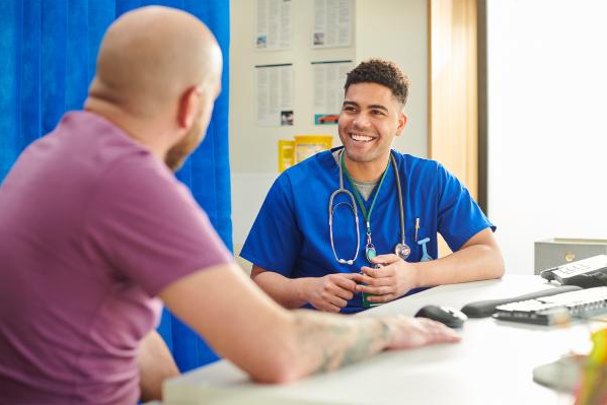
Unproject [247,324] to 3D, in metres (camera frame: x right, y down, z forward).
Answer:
(-0.06, 0.14, 0.81)

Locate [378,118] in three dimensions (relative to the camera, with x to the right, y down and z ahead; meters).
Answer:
(0.23, -0.25, 2.16)

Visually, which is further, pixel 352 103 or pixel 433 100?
pixel 433 100

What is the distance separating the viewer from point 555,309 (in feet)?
4.28

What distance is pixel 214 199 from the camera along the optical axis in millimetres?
2258

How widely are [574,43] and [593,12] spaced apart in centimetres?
17

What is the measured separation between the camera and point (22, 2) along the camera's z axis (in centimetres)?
159

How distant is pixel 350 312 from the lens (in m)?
1.94

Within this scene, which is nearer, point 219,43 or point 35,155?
point 35,155

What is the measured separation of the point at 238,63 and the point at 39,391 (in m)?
3.20

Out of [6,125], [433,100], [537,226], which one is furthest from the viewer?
[537,226]

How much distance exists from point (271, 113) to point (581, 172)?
166 centimetres

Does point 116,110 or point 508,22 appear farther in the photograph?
point 508,22

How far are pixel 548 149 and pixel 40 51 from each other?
2898mm

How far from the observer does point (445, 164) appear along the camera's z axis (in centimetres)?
331

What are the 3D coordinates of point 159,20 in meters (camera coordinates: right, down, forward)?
(-0.18, -0.23, 0.92)

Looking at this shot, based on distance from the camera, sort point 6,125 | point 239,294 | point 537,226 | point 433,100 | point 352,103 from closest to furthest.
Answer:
point 239,294 → point 6,125 → point 352,103 → point 433,100 → point 537,226

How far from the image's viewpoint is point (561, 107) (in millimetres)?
3788

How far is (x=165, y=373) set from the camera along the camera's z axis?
129 centimetres

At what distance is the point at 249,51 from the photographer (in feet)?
12.7

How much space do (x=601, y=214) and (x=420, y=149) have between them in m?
1.12

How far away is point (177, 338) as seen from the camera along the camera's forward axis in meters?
2.19

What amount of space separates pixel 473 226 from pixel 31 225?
1.48m
